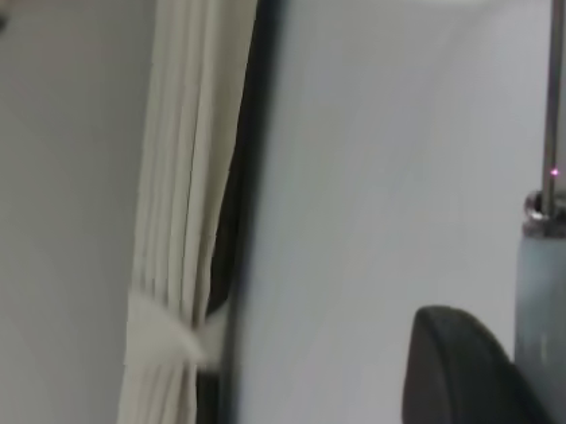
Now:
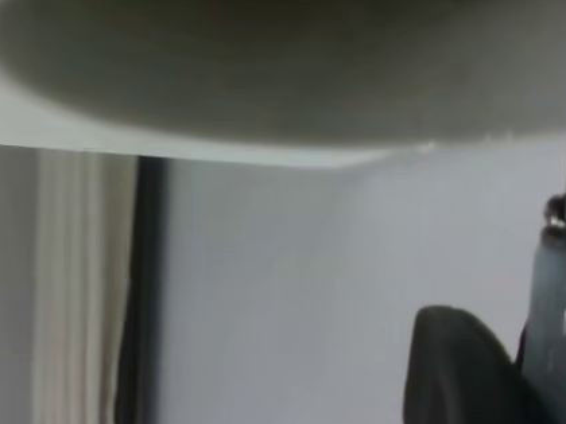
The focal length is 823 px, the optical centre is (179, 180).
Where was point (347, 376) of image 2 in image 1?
[453, 214]
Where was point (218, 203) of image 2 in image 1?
[334, 54]
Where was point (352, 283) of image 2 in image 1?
[471, 122]
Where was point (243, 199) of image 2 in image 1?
[361, 48]
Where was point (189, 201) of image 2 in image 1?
[302, 54]
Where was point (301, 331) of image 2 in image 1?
[409, 174]
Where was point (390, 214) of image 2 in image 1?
[522, 47]
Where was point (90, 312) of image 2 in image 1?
[193, 163]
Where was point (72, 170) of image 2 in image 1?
[184, 22]
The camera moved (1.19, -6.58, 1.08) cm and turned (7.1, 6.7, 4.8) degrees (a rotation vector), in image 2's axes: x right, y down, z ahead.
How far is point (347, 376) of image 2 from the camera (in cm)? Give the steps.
Same point in image 1: (453, 214)
Lens distortion: small
Without the rotation = (453, 214) rotated by (-7.1, -6.7, -4.8) degrees = (358, 296)
Shift in y = 296 - 376 = -80 px
Pixels from centre = 296 - 180 = 116 px
Depth = (focal length × move down - pixels from centre × move ahead) / shift = (823 × (-6.58) - 116 × 1.08) / (-80) = (-5415.34 - 125.28) / (-80) = -5540.62 / (-80) = 69.3 cm
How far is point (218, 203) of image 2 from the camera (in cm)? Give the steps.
Same point in image 1: (334, 54)
Lens distortion: small
Without the rotation = (334, 54) rotated by (-7.1, -6.7, -4.8) degrees = (228, 150)
Shift in y = 150 - 203 = -53 px
Pixels from centre = 150 - 180 = -30 px
Depth = (focal length × move down - pixels from centre × move ahead) / shift = (823 × (-6.58) - (-30) × 1.08) / (-53) = (-5415.34 - (-32.4)) / (-53) = -5382.94 / (-53) = 101.6 cm
